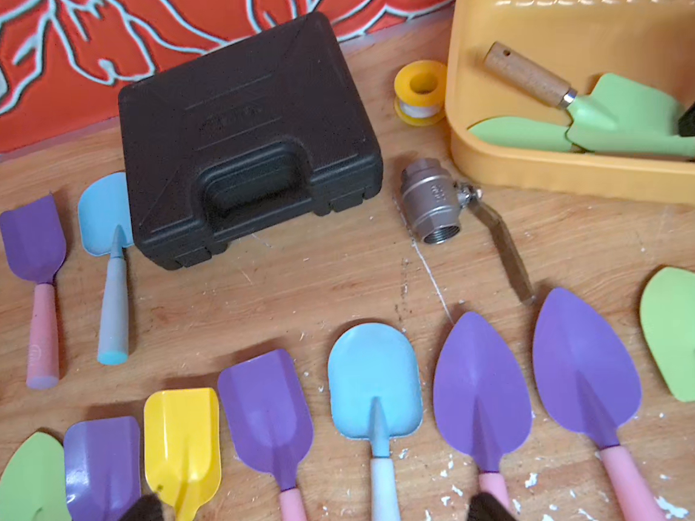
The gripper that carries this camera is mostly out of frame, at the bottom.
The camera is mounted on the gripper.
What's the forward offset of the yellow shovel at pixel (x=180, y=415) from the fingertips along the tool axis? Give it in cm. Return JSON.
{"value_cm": 20.2}
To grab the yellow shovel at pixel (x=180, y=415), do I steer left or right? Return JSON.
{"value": "left"}
